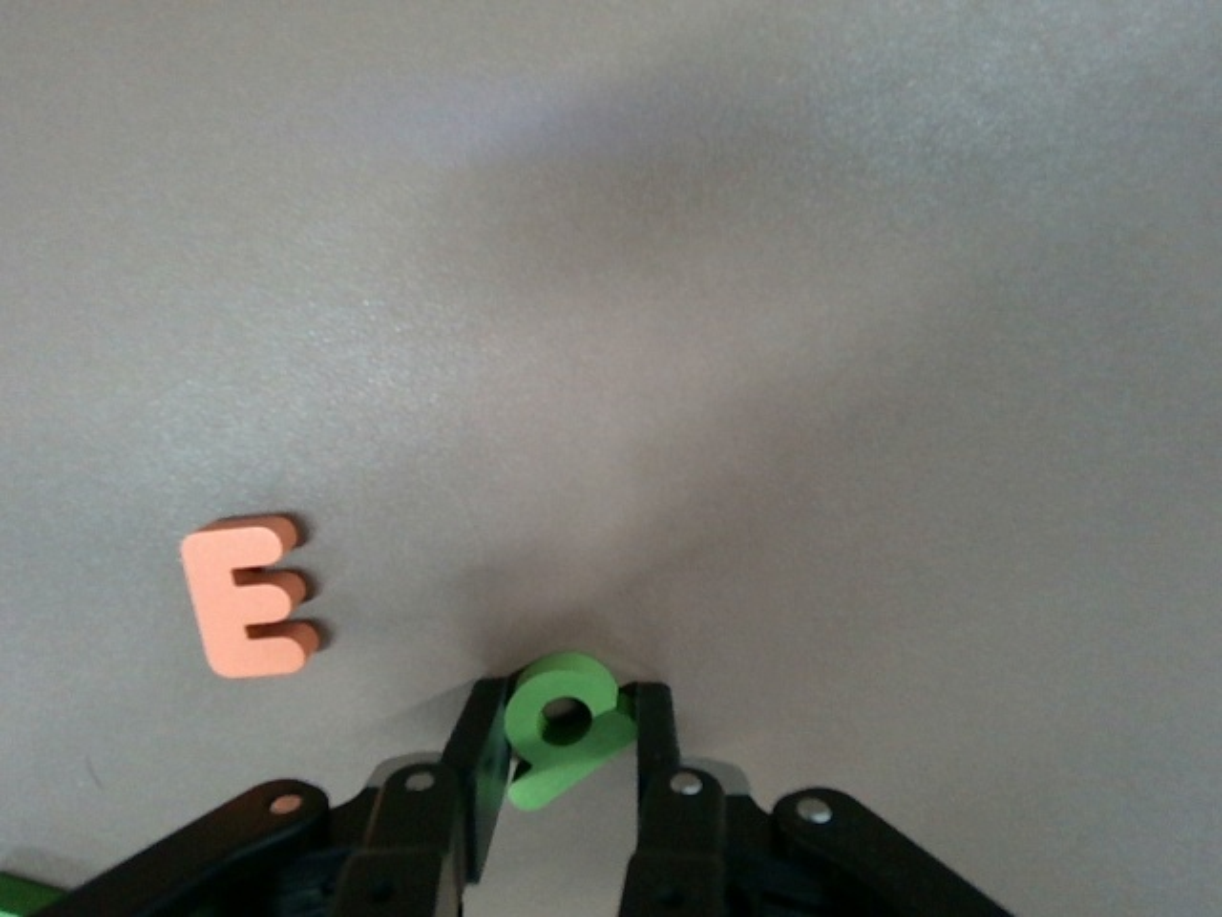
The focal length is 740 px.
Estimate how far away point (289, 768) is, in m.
0.16
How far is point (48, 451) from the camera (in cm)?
14.6
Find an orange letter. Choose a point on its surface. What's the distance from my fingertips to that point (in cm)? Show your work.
Where the fingertips would meet: pixel (570, 746), depth ~ 16.4 cm
Orange letter: pixel (239, 600), depth ~ 14.5 cm
Forward = object depth - fingertip depth = 14.5 - 16.4 = -1.9 cm
Right of the fingertips ~ -6.4 cm
Down from the fingertips ~ -3.6 cm
Total distance = sqrt(forward**2 + right**2 + down**2) = sqrt((-1.9)**2 + (-6.4)**2 + (-3.6)**2) = 7.6 cm
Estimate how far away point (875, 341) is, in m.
0.14
